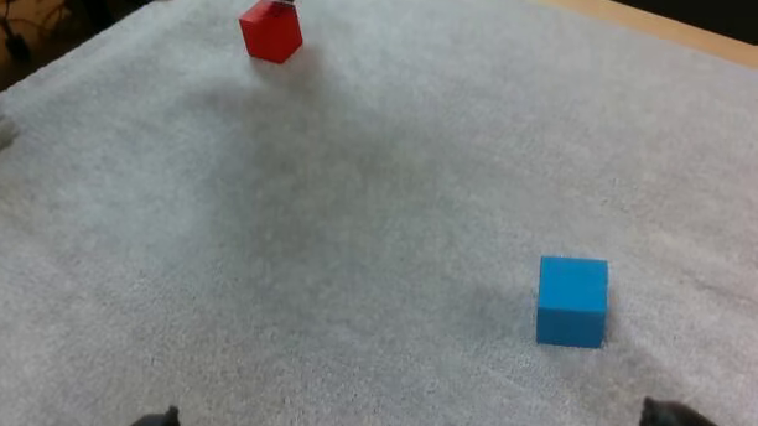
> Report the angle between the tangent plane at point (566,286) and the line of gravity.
89°
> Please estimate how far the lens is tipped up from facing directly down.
44°
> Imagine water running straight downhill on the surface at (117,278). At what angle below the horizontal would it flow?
0°
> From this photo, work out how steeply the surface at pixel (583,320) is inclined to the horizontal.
87°
